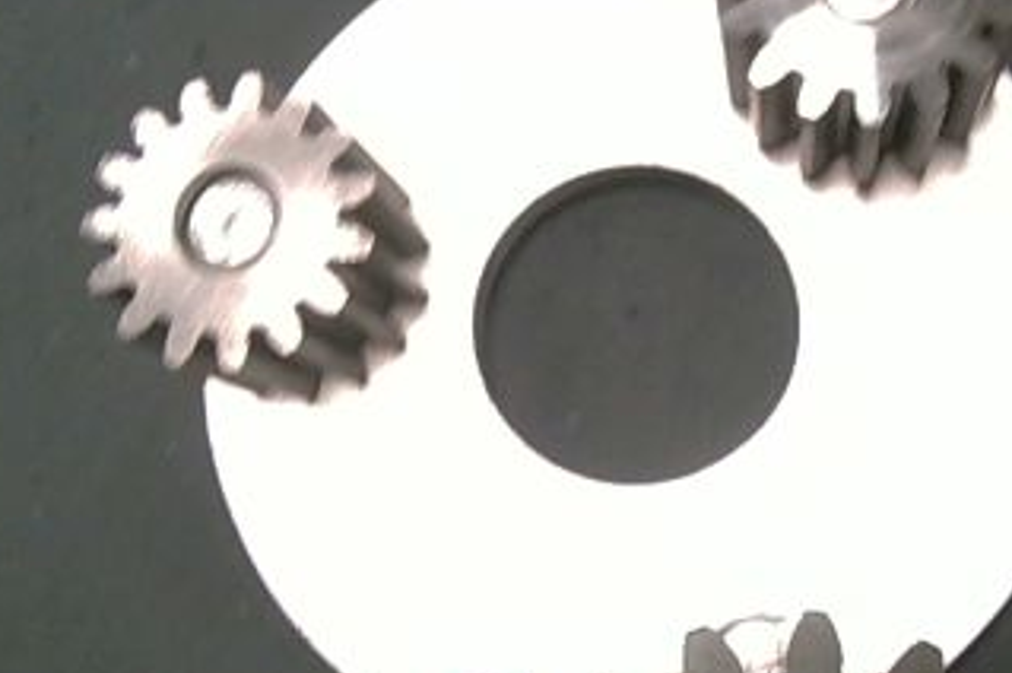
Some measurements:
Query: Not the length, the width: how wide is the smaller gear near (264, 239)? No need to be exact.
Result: About 0.05 metres.
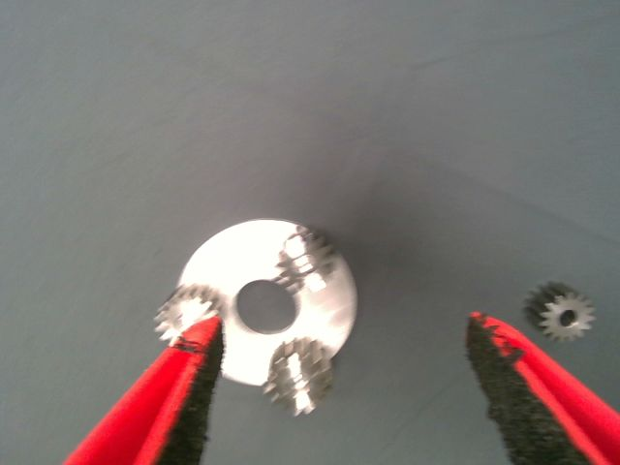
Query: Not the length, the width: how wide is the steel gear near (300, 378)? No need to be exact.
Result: About 0.05 metres.
